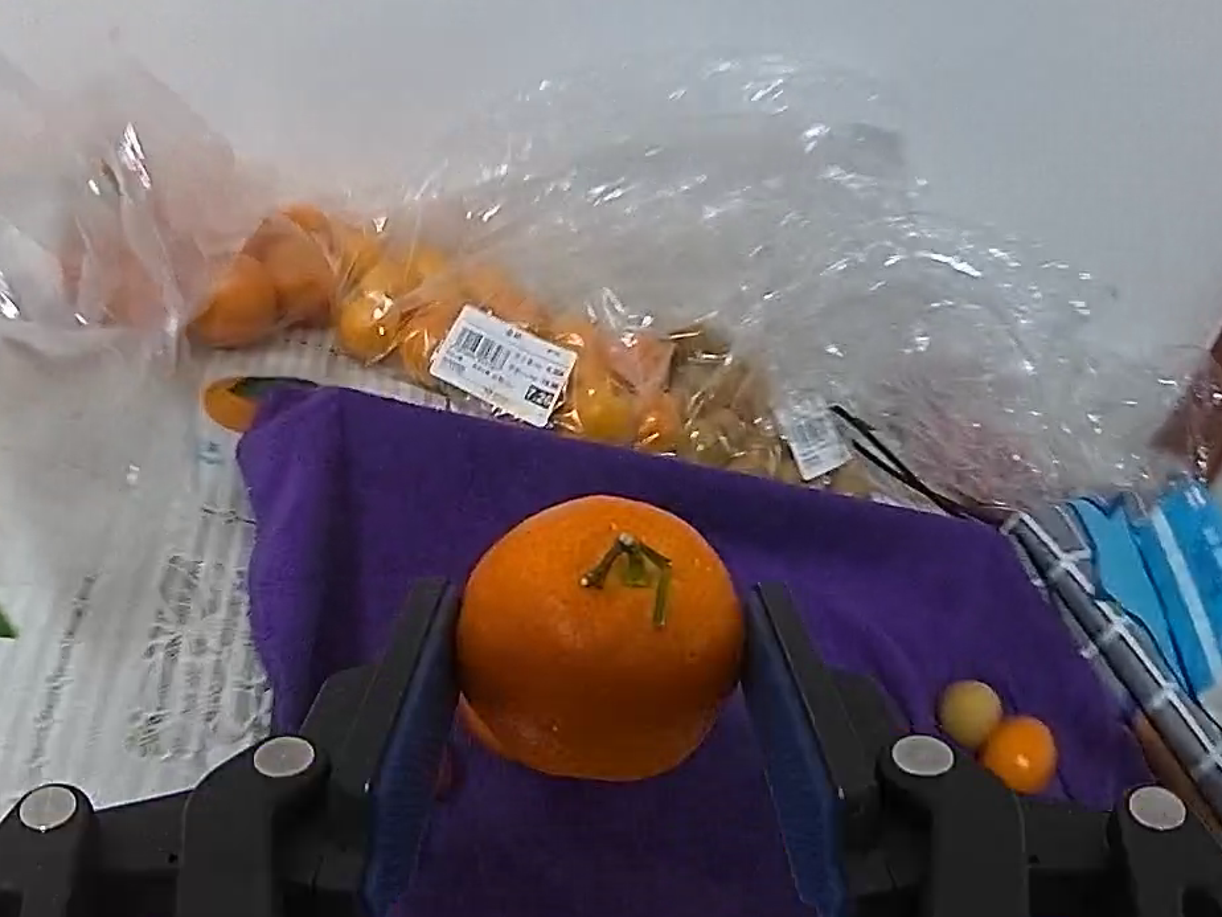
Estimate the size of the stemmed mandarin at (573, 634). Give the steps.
Real size ≈ 3.9 cm
Opposite edges: (459, 618), (741, 659)
Size in the image = √((741 − 459)² + (659 − 618)²) = 285 px
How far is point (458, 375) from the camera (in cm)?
35.2
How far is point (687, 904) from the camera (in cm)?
19.9
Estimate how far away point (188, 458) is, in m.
0.268
